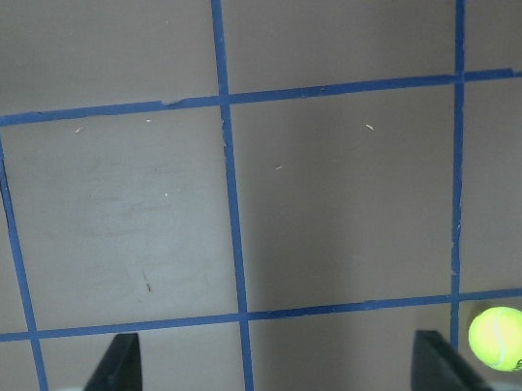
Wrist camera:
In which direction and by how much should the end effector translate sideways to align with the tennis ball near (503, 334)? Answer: For the tennis ball near (503, 334): 24.8 centimeters right.
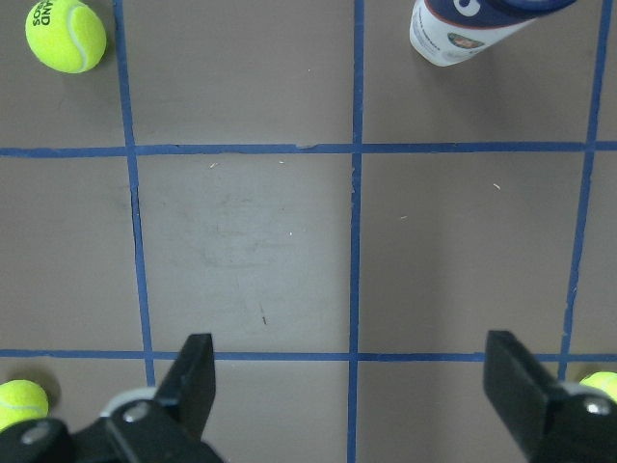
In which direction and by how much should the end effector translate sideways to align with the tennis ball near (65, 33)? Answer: For the tennis ball near (65, 33): 24.1 centimeters left.
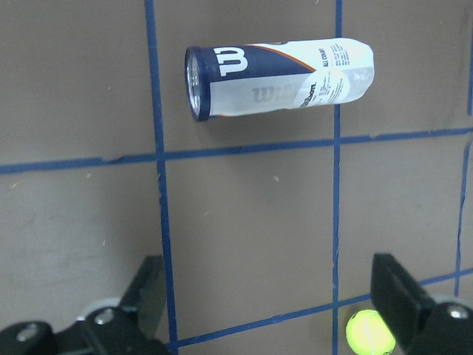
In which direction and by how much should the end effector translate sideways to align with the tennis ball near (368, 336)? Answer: For the tennis ball near (368, 336): 15.6 centimeters right.
